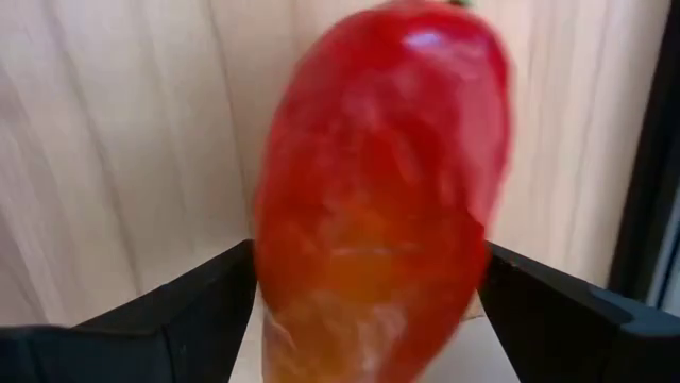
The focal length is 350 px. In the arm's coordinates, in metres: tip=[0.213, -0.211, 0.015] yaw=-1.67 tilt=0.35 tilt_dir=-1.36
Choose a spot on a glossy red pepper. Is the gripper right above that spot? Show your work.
Glossy red pepper: at (378, 192)
Where the gripper would land: (370, 253)
Gap right in the image ≈ -0.011 m (as if seen from straight overhead; perspective puts the point's pixel right of the landing spot)
Gap up in the image ≈ 0.027 m
Image right, in the arm's axes = (cos(yaw), sin(yaw)) = (cos(-1.67), sin(-1.67)) = (-0.099, -0.995)
Image up, in the arm's axes = (-sin(yaw), cos(yaw)) = (0.995, -0.099)
Move = gap right × image right + gap up × image up = -0.011 × (-0.099, -0.995) + 0.027 × (0.995, -0.099) = (0.028, 0.008) m
Target = tip + move = (0.213, -0.211) + (0.028, 0.008) = (0.241, -0.203) m
Distance to move = √(0.028² + 0.008²) = 0.029 m
Lined up (within 0.02 m)? 0.029 ≥ 0.02, so no
